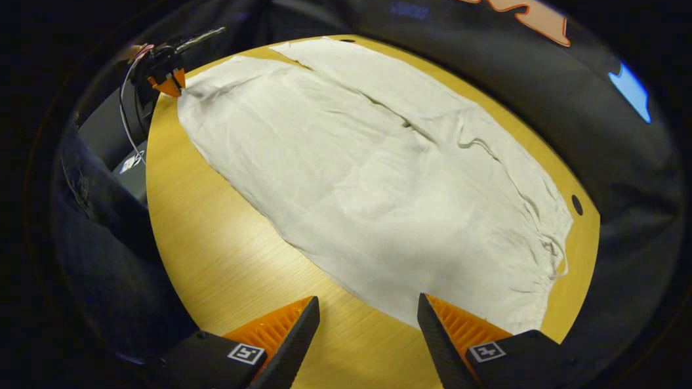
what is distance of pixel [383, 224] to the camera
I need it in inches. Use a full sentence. The depth of pixel [383, 224] is 7.3 inches.
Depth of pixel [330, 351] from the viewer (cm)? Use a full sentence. Pixel [330, 351] lies at roughly 13.1 centimetres from the camera.
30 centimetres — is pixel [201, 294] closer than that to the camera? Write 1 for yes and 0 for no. 1
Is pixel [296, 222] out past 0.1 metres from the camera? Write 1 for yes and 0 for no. 1
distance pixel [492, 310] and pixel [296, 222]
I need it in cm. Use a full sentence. The direct distance between pixel [492, 310] and pixel [296, 222] works out to 22.2 centimetres.
